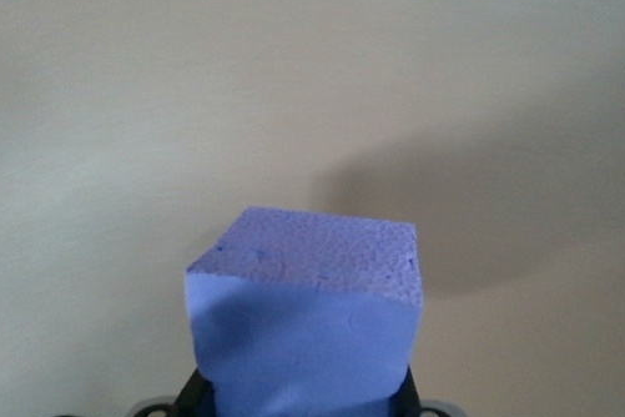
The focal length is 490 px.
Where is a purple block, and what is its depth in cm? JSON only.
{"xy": [305, 301], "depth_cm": 12.0}
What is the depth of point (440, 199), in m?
0.222
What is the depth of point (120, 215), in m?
0.231
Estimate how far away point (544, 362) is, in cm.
24.0
